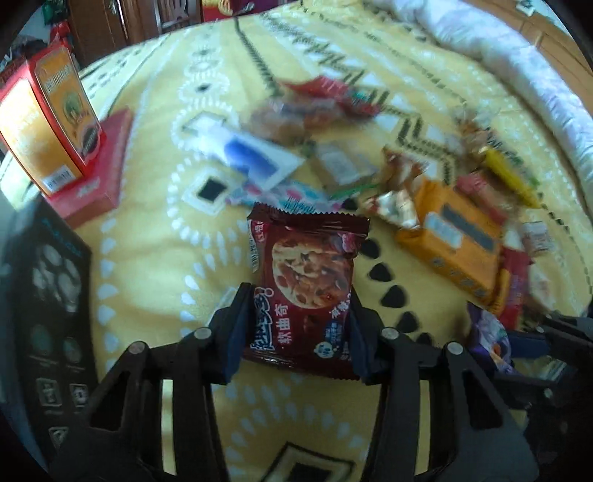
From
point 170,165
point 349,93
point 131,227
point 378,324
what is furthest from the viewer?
point 349,93

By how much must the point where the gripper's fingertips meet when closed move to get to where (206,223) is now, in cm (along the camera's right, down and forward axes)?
(-5.6, -4.3, 1.2)

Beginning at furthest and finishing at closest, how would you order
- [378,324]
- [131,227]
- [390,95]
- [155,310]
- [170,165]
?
1. [390,95]
2. [170,165]
3. [131,227]
4. [155,310]
5. [378,324]

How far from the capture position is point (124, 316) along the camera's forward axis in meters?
0.107

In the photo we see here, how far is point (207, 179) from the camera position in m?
0.161

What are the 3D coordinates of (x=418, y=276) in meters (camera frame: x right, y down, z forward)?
(0.082, 0.027, 0.130)

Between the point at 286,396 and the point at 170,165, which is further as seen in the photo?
the point at 170,165

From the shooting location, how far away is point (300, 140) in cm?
17.0

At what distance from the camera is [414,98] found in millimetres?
253

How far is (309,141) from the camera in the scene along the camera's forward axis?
0.169 m

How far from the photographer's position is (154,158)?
0.573 feet

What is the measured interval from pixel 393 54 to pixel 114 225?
573mm

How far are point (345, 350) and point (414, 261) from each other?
0.264 ft

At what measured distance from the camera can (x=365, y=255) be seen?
138mm

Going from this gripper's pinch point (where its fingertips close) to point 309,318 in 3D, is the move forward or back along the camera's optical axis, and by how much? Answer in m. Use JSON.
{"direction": "back", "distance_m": 0.035}

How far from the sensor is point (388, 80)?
0.904 ft

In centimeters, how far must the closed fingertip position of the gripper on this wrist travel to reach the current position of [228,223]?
6.0

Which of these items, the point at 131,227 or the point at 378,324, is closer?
the point at 378,324

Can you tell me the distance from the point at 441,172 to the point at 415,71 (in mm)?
304

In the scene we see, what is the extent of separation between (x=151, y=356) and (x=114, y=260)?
3.91 inches

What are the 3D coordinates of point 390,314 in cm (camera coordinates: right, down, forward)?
(5.7, 4.6, 11.9)

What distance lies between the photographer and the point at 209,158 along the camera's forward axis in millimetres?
171

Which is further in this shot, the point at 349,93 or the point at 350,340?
the point at 349,93

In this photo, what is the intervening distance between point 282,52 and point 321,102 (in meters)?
0.259

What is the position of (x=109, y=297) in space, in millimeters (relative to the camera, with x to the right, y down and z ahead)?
(-122, 41, 112)

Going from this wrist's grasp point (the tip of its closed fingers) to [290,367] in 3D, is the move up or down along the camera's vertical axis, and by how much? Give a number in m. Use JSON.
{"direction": "down", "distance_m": 0.026}

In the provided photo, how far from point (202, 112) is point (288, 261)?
208 millimetres
